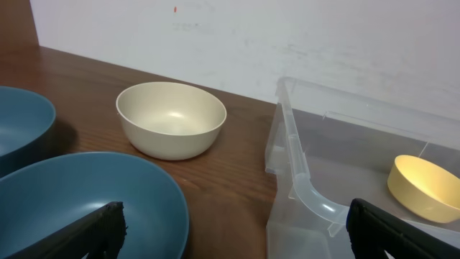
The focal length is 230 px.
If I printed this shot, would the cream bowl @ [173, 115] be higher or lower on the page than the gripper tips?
Higher.
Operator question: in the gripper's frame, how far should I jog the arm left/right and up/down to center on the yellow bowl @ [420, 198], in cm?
28.0 centimetres right, 16.9 centimetres down.
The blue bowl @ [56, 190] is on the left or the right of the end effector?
Left.
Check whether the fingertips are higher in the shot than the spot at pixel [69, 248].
Yes.
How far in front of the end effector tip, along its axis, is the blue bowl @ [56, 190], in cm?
11.7 centimetres.
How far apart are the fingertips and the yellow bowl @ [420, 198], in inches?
15.0 inches.
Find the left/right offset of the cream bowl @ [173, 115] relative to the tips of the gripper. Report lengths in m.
0.109 metres left.
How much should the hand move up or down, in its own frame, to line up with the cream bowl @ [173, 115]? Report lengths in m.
0.096 metres down.
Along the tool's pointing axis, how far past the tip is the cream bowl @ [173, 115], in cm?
33.5 centimetres.
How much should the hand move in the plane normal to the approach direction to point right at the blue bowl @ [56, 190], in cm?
18.2 centimetres left, 9.0 centimetres down.
